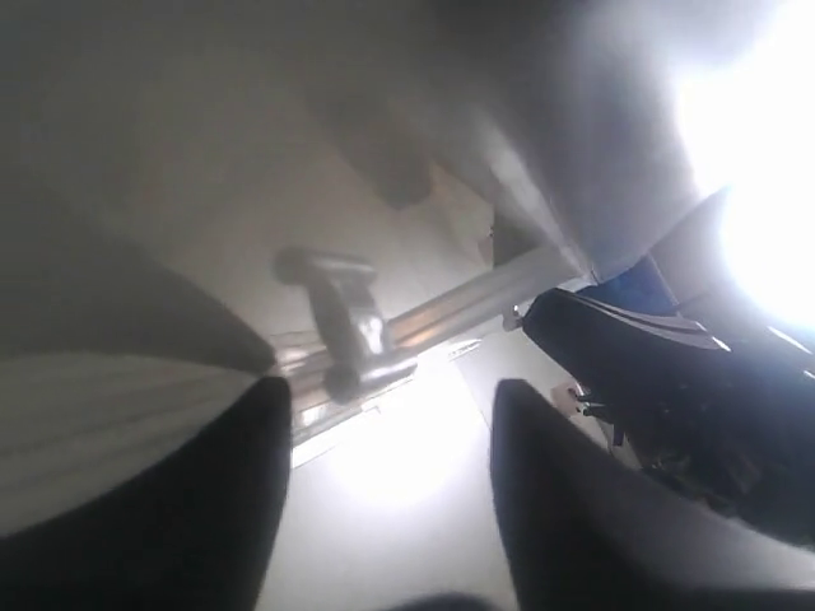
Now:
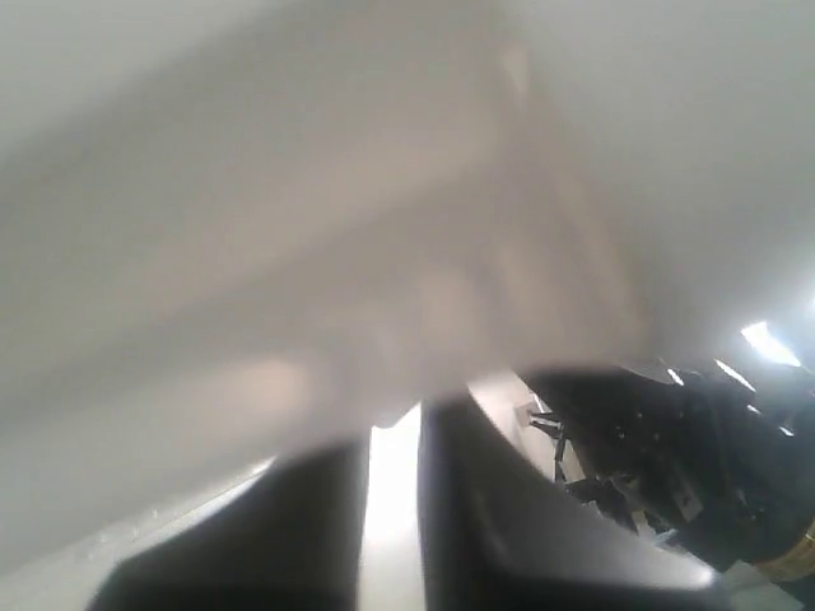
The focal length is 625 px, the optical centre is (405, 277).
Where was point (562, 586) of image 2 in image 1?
on the gripper
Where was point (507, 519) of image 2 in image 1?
on the gripper
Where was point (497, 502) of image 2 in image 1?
on the gripper
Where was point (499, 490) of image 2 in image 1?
on the gripper
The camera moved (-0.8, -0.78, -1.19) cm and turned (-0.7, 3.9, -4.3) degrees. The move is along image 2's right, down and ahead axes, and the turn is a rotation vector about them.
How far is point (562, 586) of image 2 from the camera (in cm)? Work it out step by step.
Same point in image 1: it moves with the camera, so can't triangulate
Estimated depth ≈ 5.3 cm
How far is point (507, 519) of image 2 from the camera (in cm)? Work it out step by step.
Same point in image 1: it moves with the camera, so can't triangulate
Estimated depth ≈ 6.8 cm
